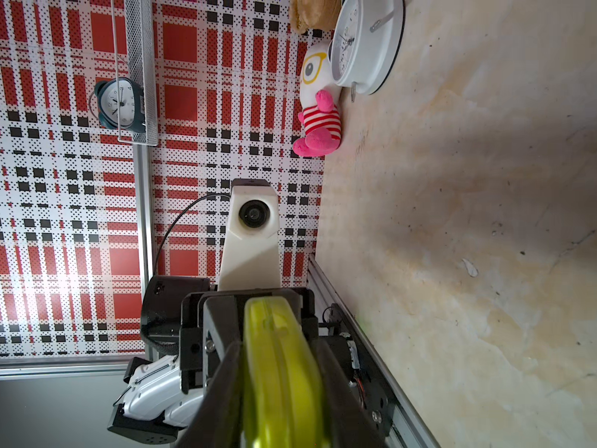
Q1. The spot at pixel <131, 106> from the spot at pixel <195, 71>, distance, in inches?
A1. roughly 6.5 inches

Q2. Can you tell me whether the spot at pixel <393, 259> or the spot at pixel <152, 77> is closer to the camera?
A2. Looks like the spot at pixel <393, 259>.

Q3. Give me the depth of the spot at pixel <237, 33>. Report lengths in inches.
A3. Depth: 21.5 inches.

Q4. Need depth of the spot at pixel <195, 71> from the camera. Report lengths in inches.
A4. Its depth is about 21.1 inches.

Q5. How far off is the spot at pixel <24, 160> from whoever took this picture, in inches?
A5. It's about 19.5 inches away.

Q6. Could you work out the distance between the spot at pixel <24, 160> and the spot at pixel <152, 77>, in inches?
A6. Just about 13.4 inches.

